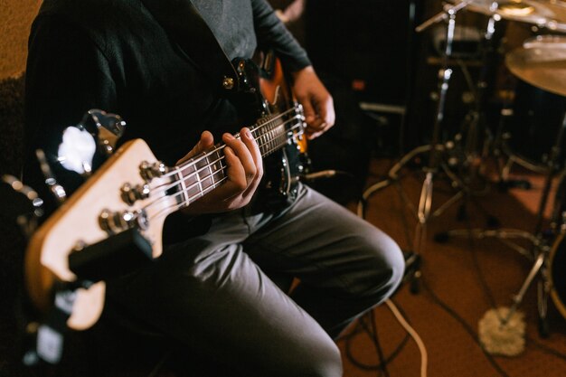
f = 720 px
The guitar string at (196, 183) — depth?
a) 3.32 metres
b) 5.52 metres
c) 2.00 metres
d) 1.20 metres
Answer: d
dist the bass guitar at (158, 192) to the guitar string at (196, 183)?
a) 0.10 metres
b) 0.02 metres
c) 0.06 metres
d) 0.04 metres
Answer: a
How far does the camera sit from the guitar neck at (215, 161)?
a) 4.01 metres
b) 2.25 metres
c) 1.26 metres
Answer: c
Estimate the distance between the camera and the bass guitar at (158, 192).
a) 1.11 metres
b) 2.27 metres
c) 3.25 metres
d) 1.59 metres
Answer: a
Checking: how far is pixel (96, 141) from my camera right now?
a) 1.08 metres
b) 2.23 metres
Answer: a
